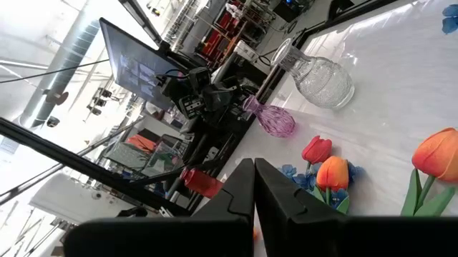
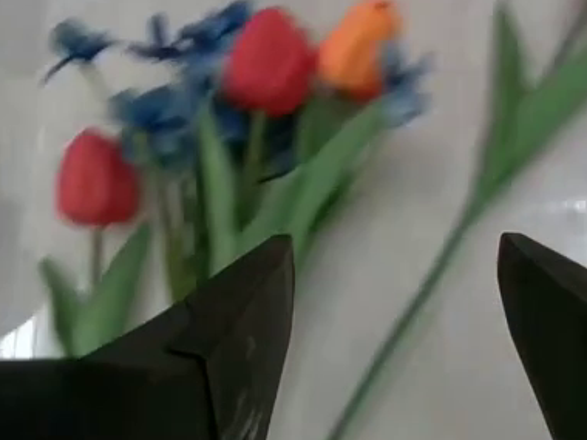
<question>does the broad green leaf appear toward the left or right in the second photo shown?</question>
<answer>left</answer>
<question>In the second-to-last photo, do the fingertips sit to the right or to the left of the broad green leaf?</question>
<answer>left</answer>
